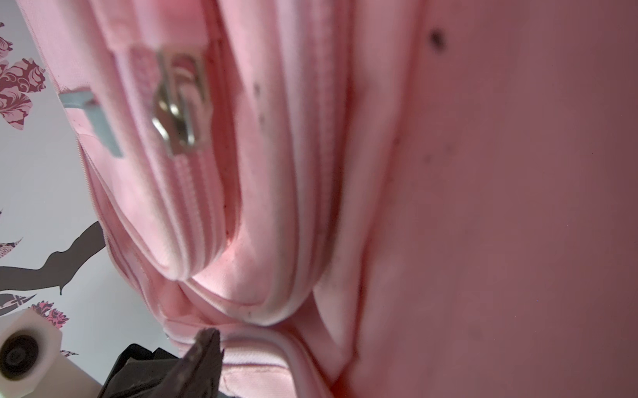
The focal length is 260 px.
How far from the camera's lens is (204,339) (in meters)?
0.087

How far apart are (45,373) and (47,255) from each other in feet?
1.744

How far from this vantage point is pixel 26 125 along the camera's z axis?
18.26 inches

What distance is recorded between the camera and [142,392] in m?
0.146

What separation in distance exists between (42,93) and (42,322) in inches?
23.48

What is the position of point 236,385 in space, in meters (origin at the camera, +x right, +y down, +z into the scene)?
(-0.041, 0.085, 0.126)

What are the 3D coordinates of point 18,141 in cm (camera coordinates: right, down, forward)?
(-58.4, -10.4, 45.8)

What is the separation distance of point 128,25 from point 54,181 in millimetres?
668

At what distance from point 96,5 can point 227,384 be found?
147 mm

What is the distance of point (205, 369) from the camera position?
0.275 ft

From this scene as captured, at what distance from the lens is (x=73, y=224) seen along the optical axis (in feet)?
1.664

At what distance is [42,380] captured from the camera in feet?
0.444

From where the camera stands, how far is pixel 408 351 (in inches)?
3.34

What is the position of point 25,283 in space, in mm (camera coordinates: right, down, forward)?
(-570, 153, 462)

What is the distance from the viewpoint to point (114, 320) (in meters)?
0.548

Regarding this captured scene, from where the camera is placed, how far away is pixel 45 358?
0.130 meters

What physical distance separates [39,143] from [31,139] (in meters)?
0.013
